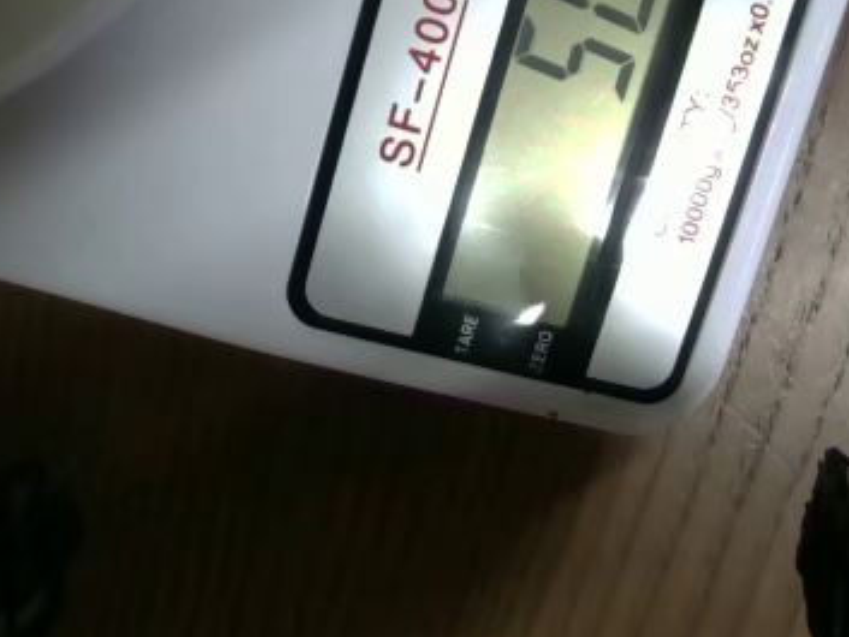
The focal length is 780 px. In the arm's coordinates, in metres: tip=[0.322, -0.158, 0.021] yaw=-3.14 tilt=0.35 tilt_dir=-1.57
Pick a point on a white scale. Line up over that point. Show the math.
White scale: pixel (407, 157)
Going straight down, the gripper lands at: (439, 423)
Offset right in the picture ≈ -0.004 m
Offset up in the picture ≈ 0.042 m
Picture right, in the arm's axes = (cos(yaw), sin(yaw)) = (cos(-3.14), sin(-3.14)) = (-1.000, -0.002)
Picture up, in the arm's axes = (-sin(yaw), cos(yaw)) = (0.002, -1.000)
Move = offset right × picture right + offset up × picture up = -0.004 × (-1.000, -0.002) + 0.042 × (0.002, -1.000) = (0.004, -0.042) m
Goal = tip + move = (0.322, -0.158) + (0.004, -0.042) = (0.326, -0.200) m
Distance to move = √(0.004² + (-0.042)²) = 0.042 m
Lined up before moving (within 0.02 m)? 0.042 ≥ 0.02, so no
